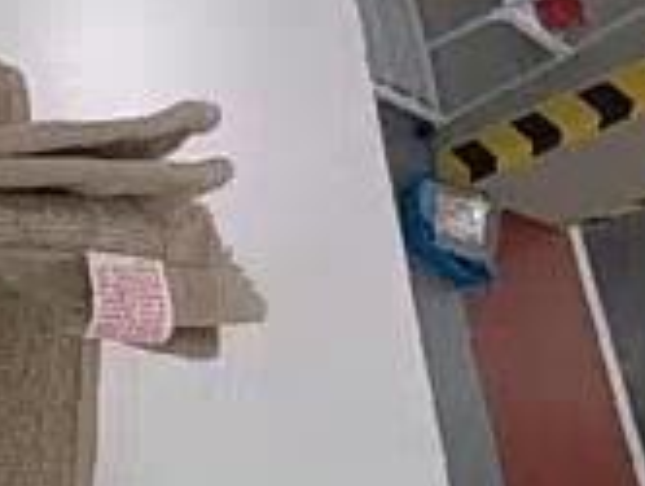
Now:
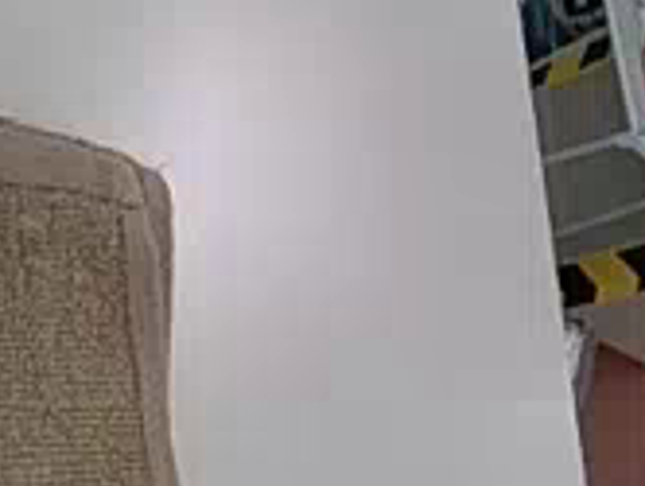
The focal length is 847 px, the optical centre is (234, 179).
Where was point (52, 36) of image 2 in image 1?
out of view
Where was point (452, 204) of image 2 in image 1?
[265, 34]
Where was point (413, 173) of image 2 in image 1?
[227, 9]
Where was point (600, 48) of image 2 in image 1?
out of view
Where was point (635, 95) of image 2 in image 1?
out of view
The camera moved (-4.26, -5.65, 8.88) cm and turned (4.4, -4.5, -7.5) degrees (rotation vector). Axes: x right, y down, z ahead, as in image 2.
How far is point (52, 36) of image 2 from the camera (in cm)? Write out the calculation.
Match in image 1: out of view, so can't triangulate
Depth by eye ≈ 29.0 cm
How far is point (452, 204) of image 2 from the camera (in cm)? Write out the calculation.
Match in image 1: (265, 34)
Lens distortion: small
With the camera's turn undone = (265, 34) rotated by (-4.4, 4.5, 7.5) degrees = (346, 109)
Shift in x = 346 − 452 = -106 px
Pixels from centre = 346 − 234 = 112 px
Depth = (focal length × move right − pixels from centre × move ahead) / shift = (847 × (-4.26) − 112 × 8.88) / (-106) = (-3608.22 − 994.56) / (-106) = -4602.78 / (-106) = 43.4 cm
